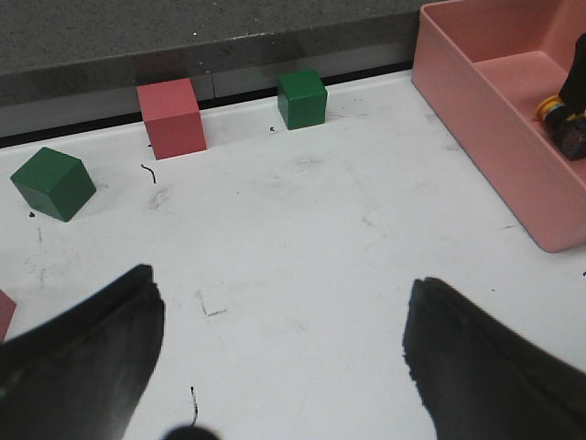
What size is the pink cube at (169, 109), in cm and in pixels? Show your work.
Actual size ≈ 8.1 cm
Edge pixels: (164, 81), (179, 154)
Size in the image = sqrt((179 - 164)^2 + (154 - 81)^2) = 75 px
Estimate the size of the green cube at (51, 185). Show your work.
Actual size ≈ 6.9 cm
Edge pixels: (31, 206), (78, 159)
Size in the image = sqrt((78 - 31)^2 + (206 - 159)^2) = 66 px
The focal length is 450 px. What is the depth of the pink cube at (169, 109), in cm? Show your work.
Distance = focal length * actual size / size in the image = 450 * 8.1 / 75 = 48.6 cm
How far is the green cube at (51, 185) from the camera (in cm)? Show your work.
Distance = focal length * actual size / size in the image = 450 * 6.9 / 66 = 47.0 cm
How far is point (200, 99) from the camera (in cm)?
56.4
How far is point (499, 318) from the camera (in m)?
0.40
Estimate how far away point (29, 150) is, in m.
0.52
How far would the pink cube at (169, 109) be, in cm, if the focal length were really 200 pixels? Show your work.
Distance = focal length * actual size / size in the image = 200 * 8.1 / 75 = 21.6 cm
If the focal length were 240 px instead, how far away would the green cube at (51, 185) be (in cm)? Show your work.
Distance = focal length * actual size / size in the image = 240 * 6.9 / 66 = 25.1 cm
